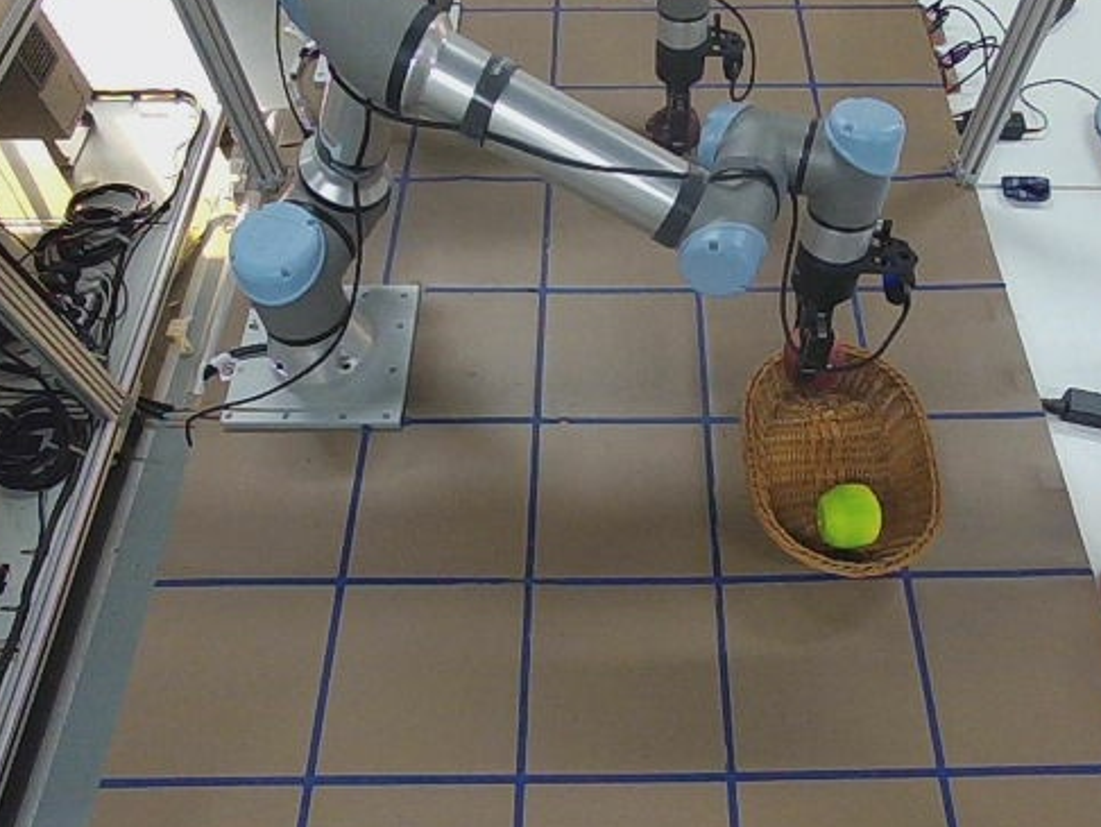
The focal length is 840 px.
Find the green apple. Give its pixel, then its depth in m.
(850, 515), 1.005 m
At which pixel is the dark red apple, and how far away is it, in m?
(676, 130), 1.263 m
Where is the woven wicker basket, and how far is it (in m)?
(843, 474), 1.118 m
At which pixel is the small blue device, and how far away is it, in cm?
(1013, 186), 149.3 cm
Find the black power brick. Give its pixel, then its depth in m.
(1077, 404), 1.264 m
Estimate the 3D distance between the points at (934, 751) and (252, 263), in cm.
99.3
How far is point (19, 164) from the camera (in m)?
2.40
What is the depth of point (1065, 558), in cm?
107.1
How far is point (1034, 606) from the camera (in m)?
1.04
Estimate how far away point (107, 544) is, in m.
1.97
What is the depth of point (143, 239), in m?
2.25
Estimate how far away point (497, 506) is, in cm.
111.8
